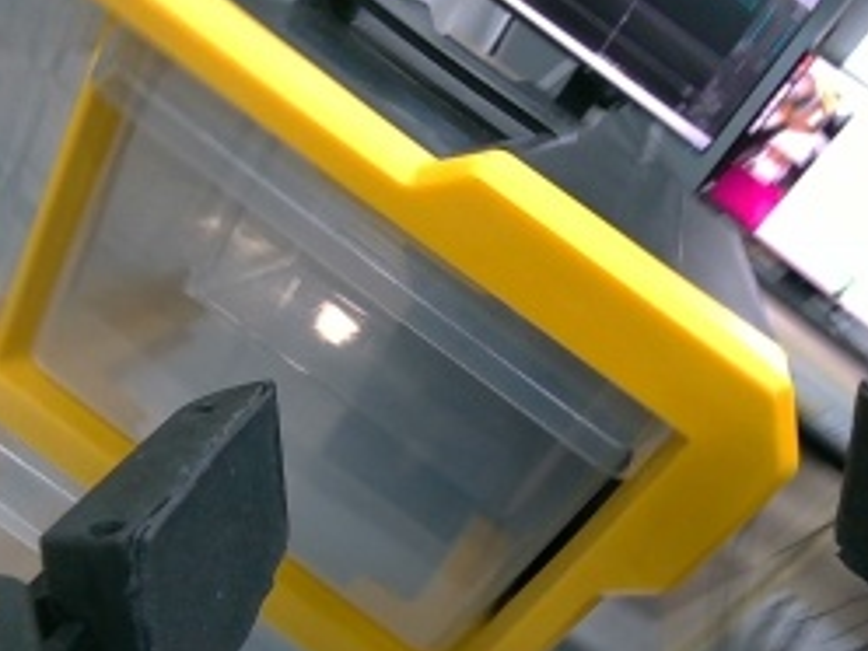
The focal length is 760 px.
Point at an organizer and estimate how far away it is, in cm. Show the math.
Pixel: (246, 281)
Edges: (99, 206), (545, 540)
Size in the image = √((545 - 99)² + (540 - 206)²) = 557 px
Physical size ≈ 11.0 cm
Distance = focal length · physical size / size in the image = 760 · 11.0 / 557 = 15.0 cm
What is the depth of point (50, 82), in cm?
13.8
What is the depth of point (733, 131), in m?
1.56
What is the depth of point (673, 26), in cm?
151.5
